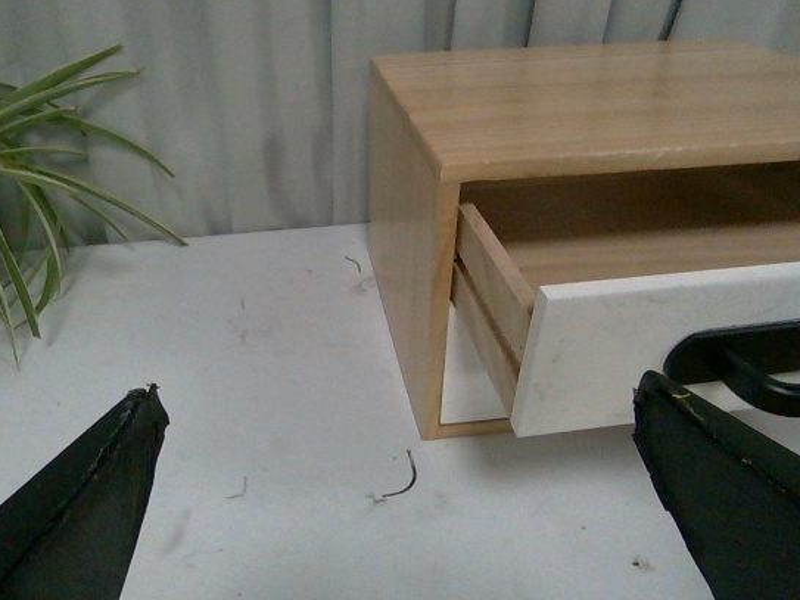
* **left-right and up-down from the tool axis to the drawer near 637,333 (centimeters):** right: 11.7, down: 7.8
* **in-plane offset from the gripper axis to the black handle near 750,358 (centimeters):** right: 17.0, down: 9.2
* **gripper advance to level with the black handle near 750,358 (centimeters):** 11.3
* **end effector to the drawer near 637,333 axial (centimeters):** 11.3
